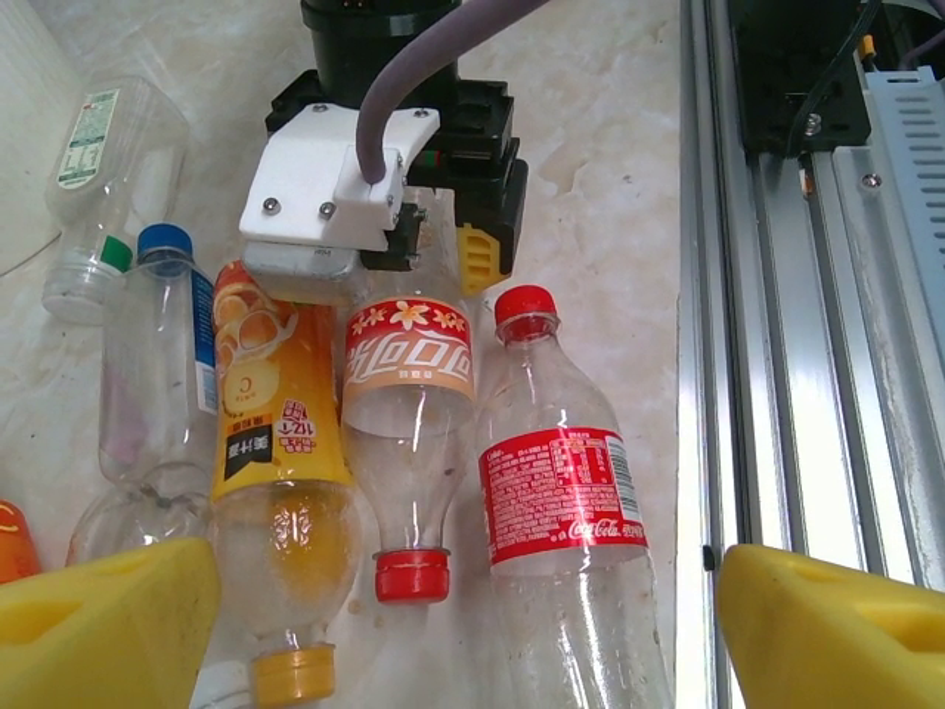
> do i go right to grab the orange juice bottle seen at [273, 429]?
nope
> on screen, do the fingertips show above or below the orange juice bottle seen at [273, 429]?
In the image, the fingertips are below the orange juice bottle seen at [273, 429].
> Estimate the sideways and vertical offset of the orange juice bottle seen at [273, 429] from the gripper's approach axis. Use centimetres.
In the gripper frame, pointing the fingers straight at the orange juice bottle seen at [273, 429] calls for a shift of 8.1 cm left and 6.0 cm down.
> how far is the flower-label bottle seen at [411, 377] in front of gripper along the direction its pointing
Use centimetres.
About 14.9 cm.
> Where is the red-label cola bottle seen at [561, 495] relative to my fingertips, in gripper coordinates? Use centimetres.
The gripper should go 3.4 cm right, 6.5 cm down and 9.9 cm forward.
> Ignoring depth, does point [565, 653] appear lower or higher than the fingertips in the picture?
In the picture, point [565, 653] appears lower than the fingertips.
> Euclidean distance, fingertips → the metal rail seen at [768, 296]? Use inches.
It's 11.0 in.
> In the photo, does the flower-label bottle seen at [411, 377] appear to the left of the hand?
yep
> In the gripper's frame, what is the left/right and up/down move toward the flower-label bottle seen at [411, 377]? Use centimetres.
The alignment correction needed for the flower-label bottle seen at [411, 377] in the gripper frame is 2.4 cm left and 4.3 cm down.
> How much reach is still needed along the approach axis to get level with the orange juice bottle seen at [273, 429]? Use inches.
Roughly 5.3 in ahead of the tips.
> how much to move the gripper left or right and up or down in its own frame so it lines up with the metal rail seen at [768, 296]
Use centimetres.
The alignment correction needed for the metal rail seen at [768, 296] in gripper coordinates is 16.1 cm right and 3.3 cm down.
